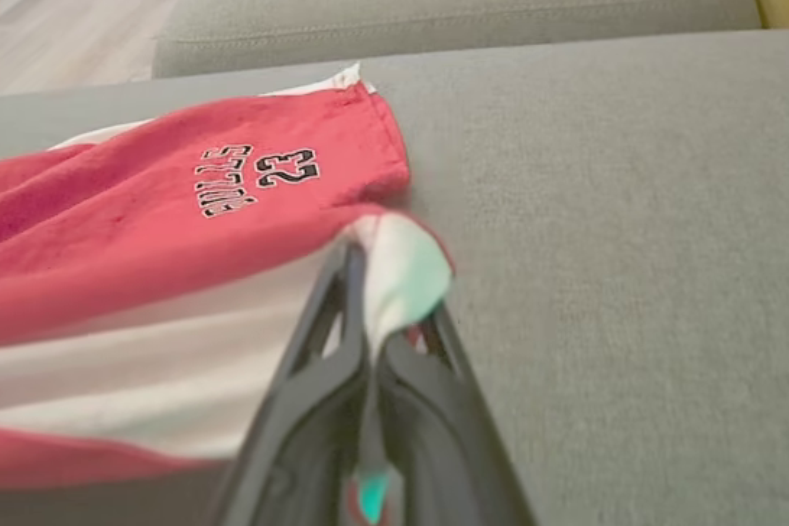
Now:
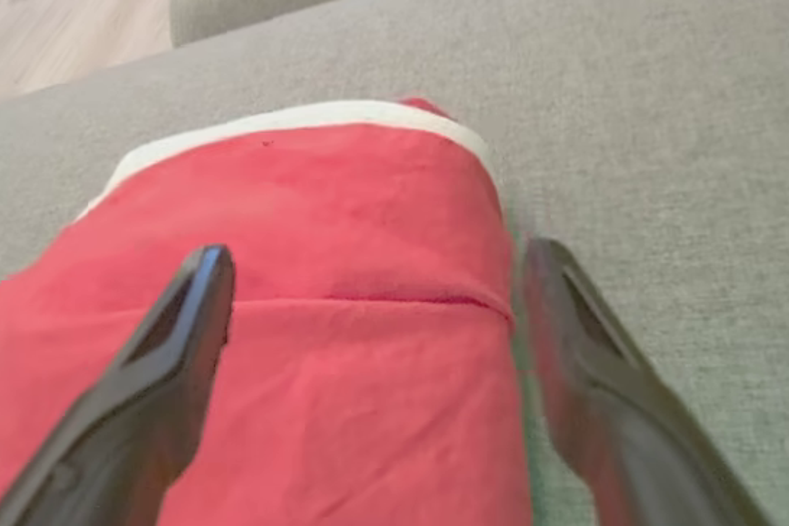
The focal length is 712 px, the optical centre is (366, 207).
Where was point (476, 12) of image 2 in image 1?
[379, 87]
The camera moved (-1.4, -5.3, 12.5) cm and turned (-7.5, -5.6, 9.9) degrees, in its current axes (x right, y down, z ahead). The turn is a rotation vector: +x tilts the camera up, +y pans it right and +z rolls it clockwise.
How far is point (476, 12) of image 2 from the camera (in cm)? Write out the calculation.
Same point in image 1: (379, 87)
Lens distortion: small
Corrected for the turn = (379, 87) rotated by (7.5, 5.6, -9.9) degrees = (420, -19)
Disparity in x = 420 − 476 = -56 px
Pixels from centre = 420 − 366 = 54 px
Depth = (focal length × move right − pixels from centre × move ahead) / disparity = (712 × (-1.4) − 54 × 12.5) / (-56) = (-996.8 − 675) / (-56) = -1671.8 / (-56) = 29.9 cm
